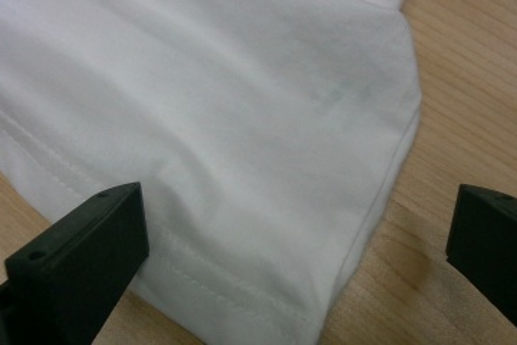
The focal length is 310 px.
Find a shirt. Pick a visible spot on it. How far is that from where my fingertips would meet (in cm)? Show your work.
Where the fingertips would meet: pixel (292, 190), depth ~ 11.2 cm
Shirt: pixel (252, 144), depth ~ 11.5 cm
Forward = object depth - fingertip depth = 11.5 - 11.2 = 0.3 cm
Right of the fingertips ~ -1.5 cm
Down from the fingertips ~ -1.7 cm
Straight-line distance = sqrt(forward**2 + right**2 + down**2) = sqrt(0.3**2 + (-1.5)**2 + (-1.7)**2) = 2.3 cm
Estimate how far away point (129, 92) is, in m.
0.119
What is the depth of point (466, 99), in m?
0.126
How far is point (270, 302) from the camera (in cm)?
9.8
